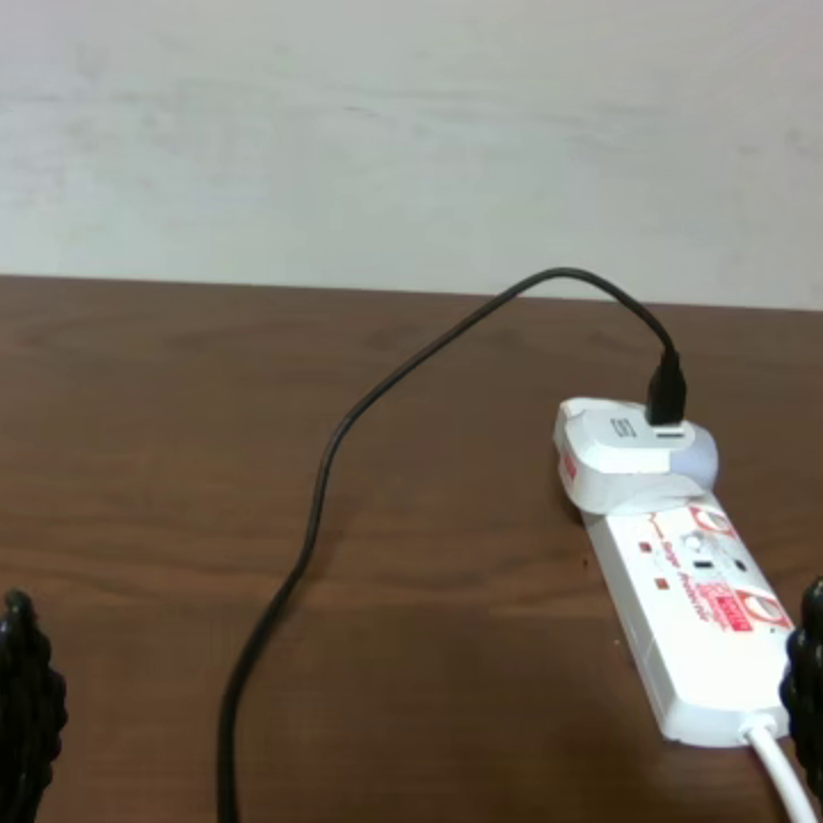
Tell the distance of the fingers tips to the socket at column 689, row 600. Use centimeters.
~23 cm
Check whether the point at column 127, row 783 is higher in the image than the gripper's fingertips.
no
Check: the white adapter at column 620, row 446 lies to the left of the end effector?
no
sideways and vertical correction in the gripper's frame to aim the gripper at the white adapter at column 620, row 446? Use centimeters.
10 cm to the right, 9 cm down
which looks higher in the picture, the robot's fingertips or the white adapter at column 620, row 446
the white adapter at column 620, row 446
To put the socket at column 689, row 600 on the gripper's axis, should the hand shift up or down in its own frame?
down
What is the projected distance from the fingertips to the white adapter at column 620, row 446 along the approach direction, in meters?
~0.24 m
